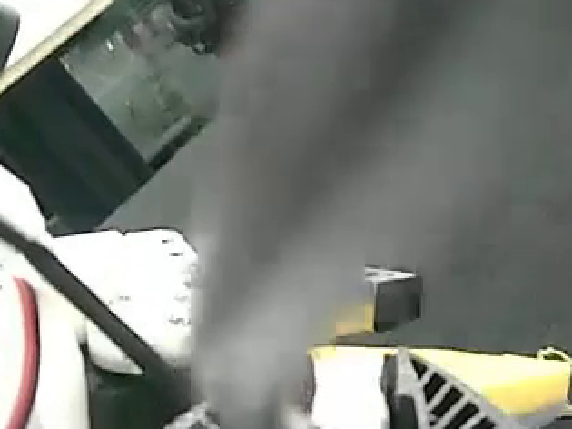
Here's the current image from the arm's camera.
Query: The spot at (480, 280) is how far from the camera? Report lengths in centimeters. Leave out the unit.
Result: 33.3
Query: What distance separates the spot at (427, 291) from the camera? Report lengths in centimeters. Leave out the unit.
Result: 35.1
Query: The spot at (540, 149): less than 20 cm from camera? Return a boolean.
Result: false
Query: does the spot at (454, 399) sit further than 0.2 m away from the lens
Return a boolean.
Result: false
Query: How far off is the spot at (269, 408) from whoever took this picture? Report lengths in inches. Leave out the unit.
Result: 4.2
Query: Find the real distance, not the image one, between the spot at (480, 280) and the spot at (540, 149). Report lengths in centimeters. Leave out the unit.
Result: 7.4
